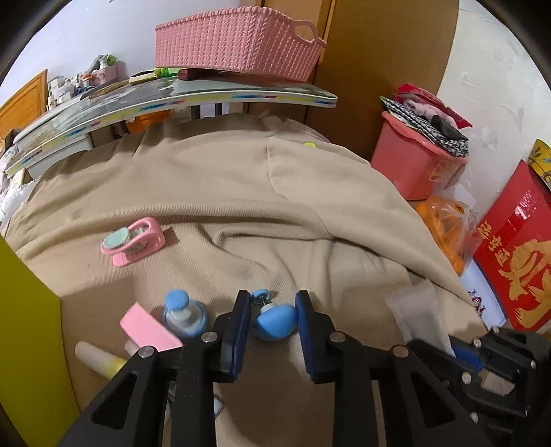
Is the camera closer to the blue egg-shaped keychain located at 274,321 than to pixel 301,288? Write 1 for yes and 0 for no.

1

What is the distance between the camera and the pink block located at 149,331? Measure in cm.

8.8

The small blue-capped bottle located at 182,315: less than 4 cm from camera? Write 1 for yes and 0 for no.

0

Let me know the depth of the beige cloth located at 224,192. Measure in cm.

18.6

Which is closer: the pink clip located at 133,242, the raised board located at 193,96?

pink clip

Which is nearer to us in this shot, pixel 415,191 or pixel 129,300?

pixel 129,300

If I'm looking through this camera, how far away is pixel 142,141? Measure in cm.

22.9

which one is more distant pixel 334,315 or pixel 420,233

pixel 420,233

